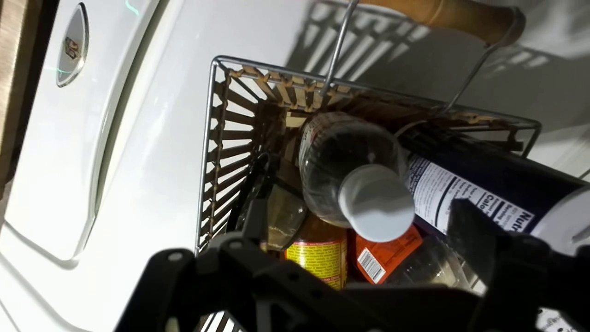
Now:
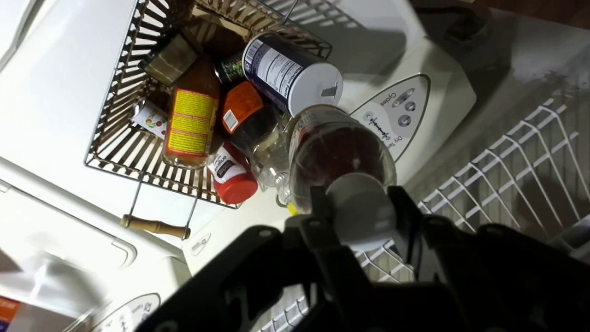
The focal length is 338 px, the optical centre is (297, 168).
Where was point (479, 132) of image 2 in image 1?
out of view
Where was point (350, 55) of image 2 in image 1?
[538, 105]
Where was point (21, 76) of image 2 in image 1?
[104, 246]
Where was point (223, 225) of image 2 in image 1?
out of view
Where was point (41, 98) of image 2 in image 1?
[129, 264]
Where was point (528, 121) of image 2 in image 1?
out of view
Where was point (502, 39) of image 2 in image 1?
out of view
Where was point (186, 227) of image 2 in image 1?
out of view
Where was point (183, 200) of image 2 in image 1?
out of view
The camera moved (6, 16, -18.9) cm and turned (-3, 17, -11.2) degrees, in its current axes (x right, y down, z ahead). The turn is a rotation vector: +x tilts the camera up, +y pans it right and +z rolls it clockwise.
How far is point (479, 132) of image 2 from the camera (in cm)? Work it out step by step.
Same point in image 1: out of view, so can't triangulate
Depth by eye ~ 82.3 cm
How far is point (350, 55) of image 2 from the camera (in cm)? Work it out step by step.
Same point in image 1: (538, 105)
Lens distortion: small
Without the rotation = (538, 105) rotated by (3, -17, 11.2) degrees = (419, 130)
Shift in y = 130 - 55 = 75 px
Pixels from centre = 130 - 168 = -38 px
Depth = (focal length * move down - pixels from centre * move ahead) / shift = (338 * 16 - (-38) * (-18.9)) / 75 = (5408 - 718.2) / 75 = 4689.8 / 75 = 62.5 cm
